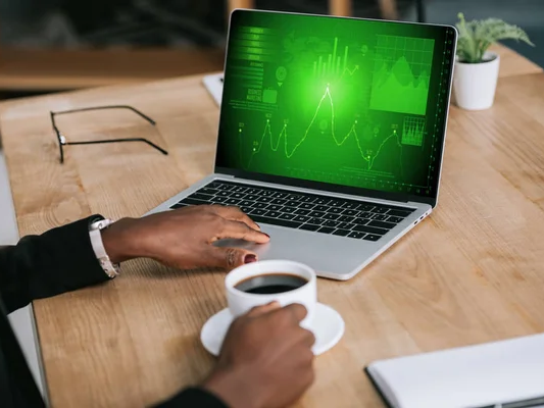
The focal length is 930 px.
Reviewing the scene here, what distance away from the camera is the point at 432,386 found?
0.90 metres

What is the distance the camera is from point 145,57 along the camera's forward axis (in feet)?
12.2

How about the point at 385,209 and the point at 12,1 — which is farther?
the point at 12,1

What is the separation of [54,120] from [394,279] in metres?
0.90

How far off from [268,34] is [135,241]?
0.43 m

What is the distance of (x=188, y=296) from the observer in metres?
1.14

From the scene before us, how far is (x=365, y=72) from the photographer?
4.48 ft

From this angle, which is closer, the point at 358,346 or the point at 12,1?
the point at 358,346

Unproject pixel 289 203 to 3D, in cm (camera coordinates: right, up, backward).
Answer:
(3, 0, -135)

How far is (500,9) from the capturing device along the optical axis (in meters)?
4.63

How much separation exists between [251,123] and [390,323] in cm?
51

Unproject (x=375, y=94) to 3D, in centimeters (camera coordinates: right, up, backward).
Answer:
(15, 16, -136)

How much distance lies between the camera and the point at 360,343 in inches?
39.8

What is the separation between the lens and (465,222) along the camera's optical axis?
1283mm

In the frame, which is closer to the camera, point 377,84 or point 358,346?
point 358,346

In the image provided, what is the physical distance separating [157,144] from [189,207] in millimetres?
428

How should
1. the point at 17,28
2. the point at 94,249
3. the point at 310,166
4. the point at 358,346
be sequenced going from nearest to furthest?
the point at 358,346, the point at 94,249, the point at 310,166, the point at 17,28

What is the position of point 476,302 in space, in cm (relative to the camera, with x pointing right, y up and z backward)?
(24, -11, -108)

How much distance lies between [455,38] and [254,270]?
0.49m

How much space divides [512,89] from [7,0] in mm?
3172

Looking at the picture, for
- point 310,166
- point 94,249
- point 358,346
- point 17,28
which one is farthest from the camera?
point 17,28

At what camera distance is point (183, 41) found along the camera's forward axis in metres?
4.30

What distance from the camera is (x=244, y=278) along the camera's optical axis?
1.04 meters
